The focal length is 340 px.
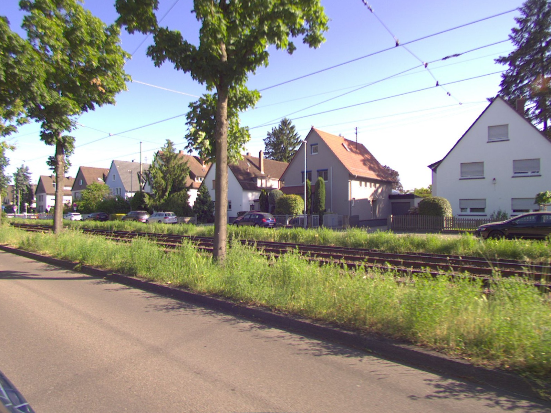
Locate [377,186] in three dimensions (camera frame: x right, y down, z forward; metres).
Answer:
(11.14, -2.20, 37.97)

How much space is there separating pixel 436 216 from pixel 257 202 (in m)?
21.0

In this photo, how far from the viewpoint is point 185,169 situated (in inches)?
1868

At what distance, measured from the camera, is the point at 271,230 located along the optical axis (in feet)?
58.1

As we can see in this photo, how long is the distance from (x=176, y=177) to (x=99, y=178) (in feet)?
137

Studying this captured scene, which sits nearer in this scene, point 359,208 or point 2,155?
point 2,155

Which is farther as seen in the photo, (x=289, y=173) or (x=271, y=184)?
(x=271, y=184)

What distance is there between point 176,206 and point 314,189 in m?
18.9

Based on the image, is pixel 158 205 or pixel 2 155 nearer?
pixel 2 155

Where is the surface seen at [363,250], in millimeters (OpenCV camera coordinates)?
(3351, 1643, 13199)

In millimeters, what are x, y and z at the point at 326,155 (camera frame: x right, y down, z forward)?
(5108, -4960, 34594)

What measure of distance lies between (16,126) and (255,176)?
2942 cm

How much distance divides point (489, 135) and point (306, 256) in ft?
72.1

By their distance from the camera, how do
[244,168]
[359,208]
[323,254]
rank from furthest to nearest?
[244,168], [359,208], [323,254]

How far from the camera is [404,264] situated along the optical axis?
997cm

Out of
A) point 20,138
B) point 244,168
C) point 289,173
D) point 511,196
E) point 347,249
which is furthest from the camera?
point 244,168

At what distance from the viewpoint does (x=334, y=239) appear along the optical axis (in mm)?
14835

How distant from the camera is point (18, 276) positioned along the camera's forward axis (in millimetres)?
7919

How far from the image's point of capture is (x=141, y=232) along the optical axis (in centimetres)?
2435

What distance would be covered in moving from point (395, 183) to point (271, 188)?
16.0 meters

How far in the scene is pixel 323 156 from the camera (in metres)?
34.8

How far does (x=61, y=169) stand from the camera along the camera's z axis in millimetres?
13900

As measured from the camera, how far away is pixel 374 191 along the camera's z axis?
123 feet
